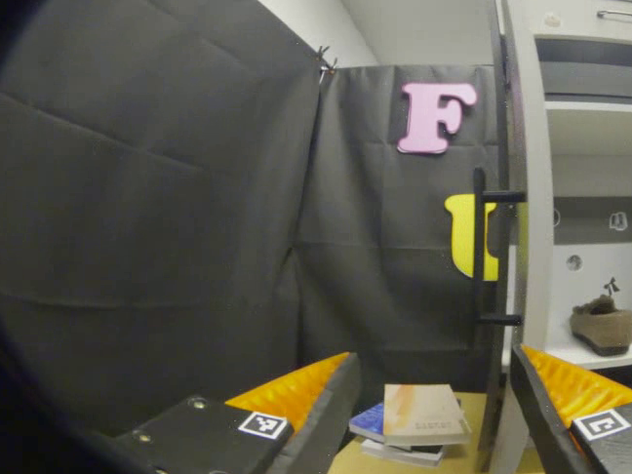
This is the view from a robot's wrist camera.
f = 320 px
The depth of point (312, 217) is 119.5cm.
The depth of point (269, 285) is 114.5cm.
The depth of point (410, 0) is 168.1cm.
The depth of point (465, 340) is 94.0cm.
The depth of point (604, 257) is 46.6cm.
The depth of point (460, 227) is 94.9cm.
